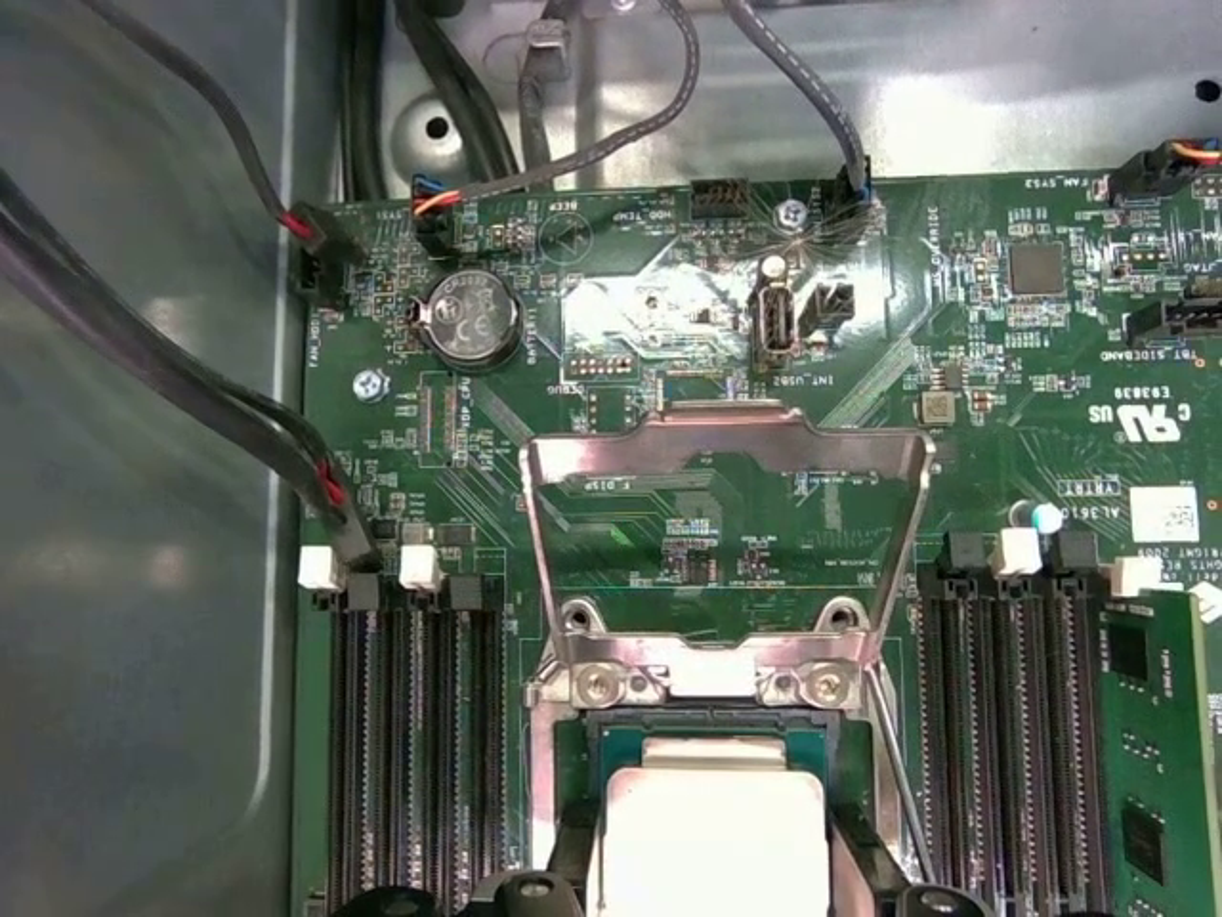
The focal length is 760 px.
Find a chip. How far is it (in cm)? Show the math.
Pixel: (1037, 266)
Endpoints: (1011, 269), (1062, 269)
Size in pixels = 1062 - 1011 = 51 px
Actual size ≈ 1.1 cm
Depth = focal length · actual size / size in pixels = 760 · 1.1 / 51 = 16.4 cm
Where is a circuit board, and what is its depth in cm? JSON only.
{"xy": [990, 287], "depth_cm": 16.3}
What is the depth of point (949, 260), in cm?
16.4
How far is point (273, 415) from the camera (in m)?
0.126
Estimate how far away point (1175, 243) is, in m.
0.161
